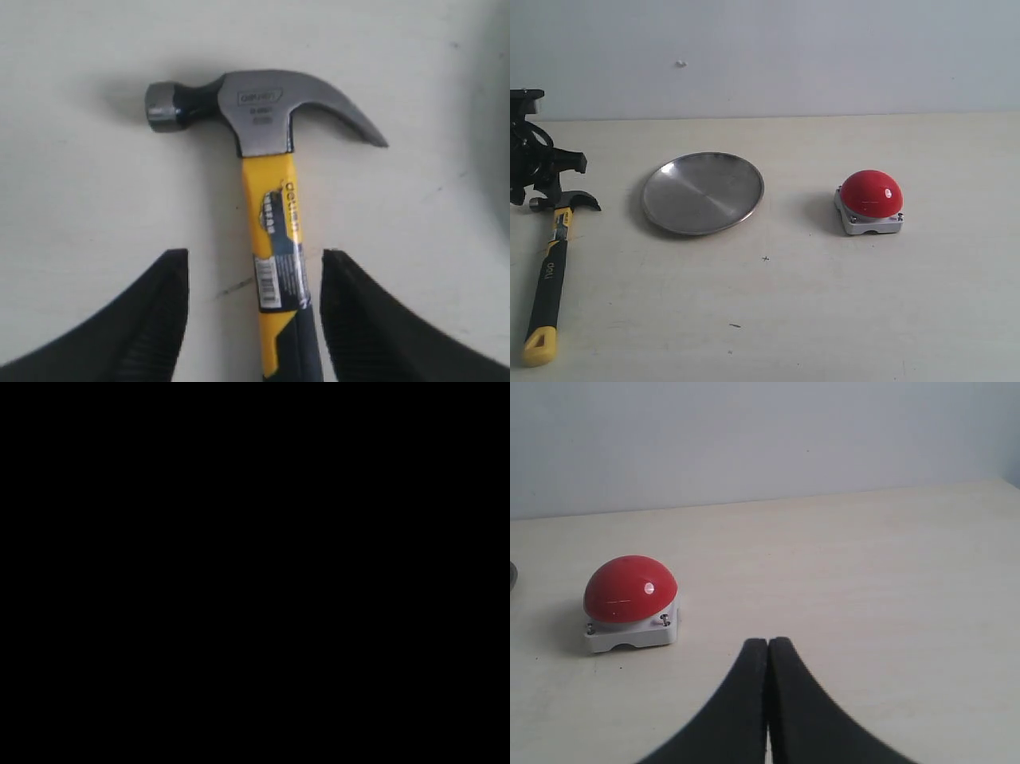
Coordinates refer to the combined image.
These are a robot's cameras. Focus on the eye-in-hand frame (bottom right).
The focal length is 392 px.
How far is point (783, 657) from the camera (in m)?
0.101
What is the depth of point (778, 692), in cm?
8.8
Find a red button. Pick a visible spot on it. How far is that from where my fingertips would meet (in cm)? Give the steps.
Where the fingertips would meet: pixel (769, 668), depth: about 12.0 cm
Red button: pixel (631, 590), depth: about 36.0 cm
Forward = object depth - fingertip depth = 36.0 - 12.0 = 24.0 cm
Right of the fingertips: about -12.2 cm
Down from the fingertips: about -0.4 cm
Total distance = sqrt(forward^2 + right^2 + down^2) = sqrt(24.0^2 + (-12.2)^2 + (-0.4)^2) = 26.9 cm
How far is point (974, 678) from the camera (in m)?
0.348
